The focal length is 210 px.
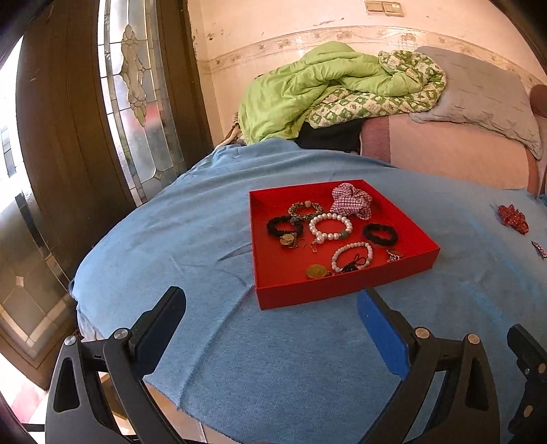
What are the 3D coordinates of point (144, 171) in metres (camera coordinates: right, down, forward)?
(-0.603, -0.267, 0.834)

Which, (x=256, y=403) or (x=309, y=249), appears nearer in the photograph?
(x=256, y=403)

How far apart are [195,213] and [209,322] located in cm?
25.9

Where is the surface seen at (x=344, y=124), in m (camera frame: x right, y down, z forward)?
(0.250, -0.358, 0.633)

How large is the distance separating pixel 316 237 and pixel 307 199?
0.131m

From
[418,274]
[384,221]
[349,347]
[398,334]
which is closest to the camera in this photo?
[398,334]

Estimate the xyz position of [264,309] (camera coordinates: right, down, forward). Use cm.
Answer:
(-0.8, 8.6, 20.9)

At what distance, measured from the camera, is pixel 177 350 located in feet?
0.570

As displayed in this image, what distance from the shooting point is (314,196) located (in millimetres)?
399

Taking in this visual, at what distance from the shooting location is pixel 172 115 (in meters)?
0.880

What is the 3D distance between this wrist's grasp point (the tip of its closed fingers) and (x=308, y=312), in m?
0.095

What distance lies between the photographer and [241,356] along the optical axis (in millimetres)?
167

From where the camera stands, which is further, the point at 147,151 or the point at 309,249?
the point at 147,151

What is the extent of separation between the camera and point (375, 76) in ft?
1.686

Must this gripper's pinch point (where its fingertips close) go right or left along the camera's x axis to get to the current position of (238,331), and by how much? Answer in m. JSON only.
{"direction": "left", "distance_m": 0.033}

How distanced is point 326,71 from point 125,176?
90.9 cm

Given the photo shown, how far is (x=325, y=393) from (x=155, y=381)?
16.1 centimetres

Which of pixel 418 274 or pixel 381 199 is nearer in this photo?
pixel 418 274

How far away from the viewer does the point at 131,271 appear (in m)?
0.282

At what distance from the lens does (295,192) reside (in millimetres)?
393

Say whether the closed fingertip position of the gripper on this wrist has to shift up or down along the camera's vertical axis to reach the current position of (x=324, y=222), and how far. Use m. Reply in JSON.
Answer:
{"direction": "up", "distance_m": 0.044}

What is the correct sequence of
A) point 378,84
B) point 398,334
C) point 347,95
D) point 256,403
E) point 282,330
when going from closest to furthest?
point 398,334, point 256,403, point 282,330, point 378,84, point 347,95

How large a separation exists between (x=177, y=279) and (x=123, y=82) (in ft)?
3.120

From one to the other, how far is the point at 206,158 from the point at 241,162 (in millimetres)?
214

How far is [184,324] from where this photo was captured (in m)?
0.201

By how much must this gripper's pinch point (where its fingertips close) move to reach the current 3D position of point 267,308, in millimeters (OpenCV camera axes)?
(-4, 50, 78)

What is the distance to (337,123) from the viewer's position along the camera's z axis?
25.07 inches
